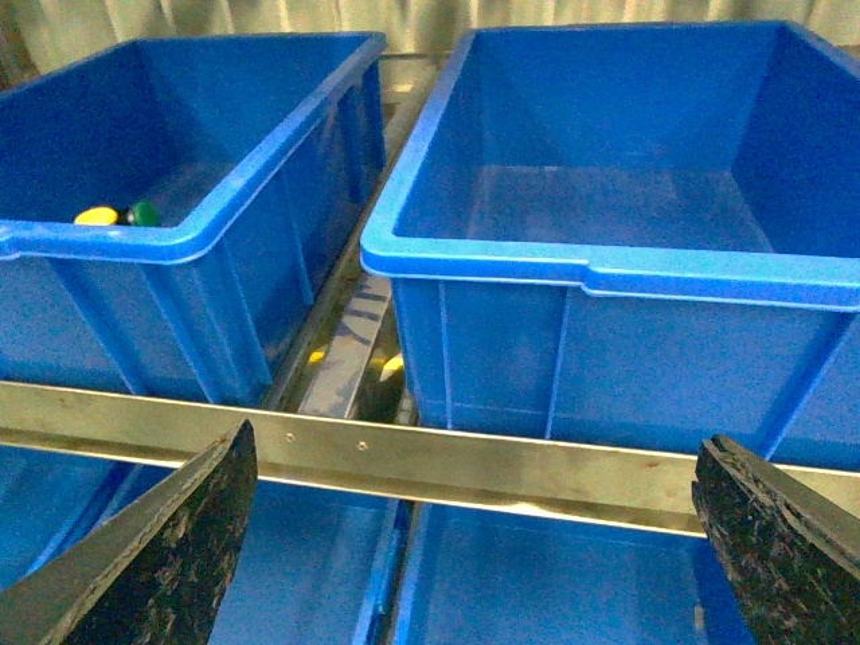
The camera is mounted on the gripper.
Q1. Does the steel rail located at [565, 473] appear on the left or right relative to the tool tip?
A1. right

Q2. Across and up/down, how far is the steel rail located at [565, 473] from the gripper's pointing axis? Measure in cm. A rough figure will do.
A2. right by 8, then down by 19

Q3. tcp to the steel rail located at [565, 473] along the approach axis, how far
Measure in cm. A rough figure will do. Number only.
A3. 18

